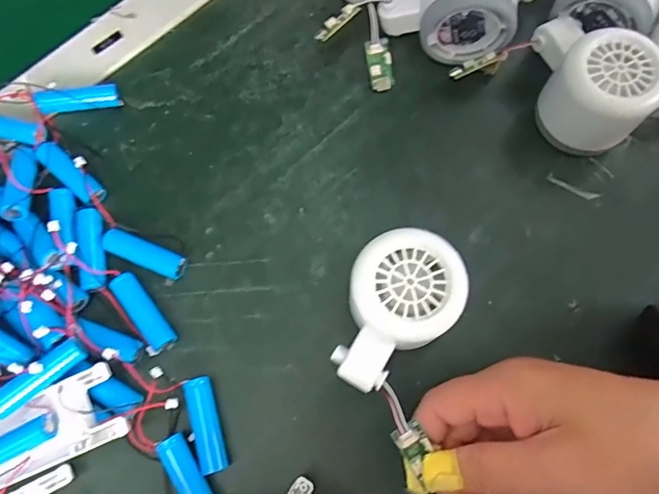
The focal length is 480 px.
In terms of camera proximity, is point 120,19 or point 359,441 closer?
point 359,441

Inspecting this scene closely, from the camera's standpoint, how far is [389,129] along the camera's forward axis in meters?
0.321

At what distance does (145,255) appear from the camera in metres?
0.294

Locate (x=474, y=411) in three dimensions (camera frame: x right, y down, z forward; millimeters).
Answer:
(68, 77, 226)

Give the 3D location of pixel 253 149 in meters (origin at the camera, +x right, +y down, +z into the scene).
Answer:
(-0.050, -0.065, 0.321)

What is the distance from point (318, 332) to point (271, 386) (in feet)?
0.136

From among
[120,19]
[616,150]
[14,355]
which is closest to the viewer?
[14,355]

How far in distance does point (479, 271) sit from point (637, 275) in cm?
9.3

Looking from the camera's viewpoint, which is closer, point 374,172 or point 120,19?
point 374,172

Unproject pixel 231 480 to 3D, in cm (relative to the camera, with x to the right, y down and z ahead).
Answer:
(-5.4, 12.9, 26.8)

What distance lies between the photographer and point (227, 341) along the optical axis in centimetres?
28.9

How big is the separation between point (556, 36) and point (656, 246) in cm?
14.3

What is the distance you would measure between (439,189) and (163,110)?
0.632ft

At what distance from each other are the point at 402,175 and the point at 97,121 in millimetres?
208

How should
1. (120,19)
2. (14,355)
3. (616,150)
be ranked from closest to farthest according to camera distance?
1. (14,355)
2. (616,150)
3. (120,19)

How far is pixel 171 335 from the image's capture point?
0.284 metres

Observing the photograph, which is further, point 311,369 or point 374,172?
point 374,172

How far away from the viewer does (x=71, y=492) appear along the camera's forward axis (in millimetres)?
265

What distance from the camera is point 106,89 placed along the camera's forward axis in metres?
0.321

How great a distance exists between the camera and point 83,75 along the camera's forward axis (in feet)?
1.091

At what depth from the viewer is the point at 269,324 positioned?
291 mm

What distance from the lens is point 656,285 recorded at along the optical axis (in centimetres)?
28.5

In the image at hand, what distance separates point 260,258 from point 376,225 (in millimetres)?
76
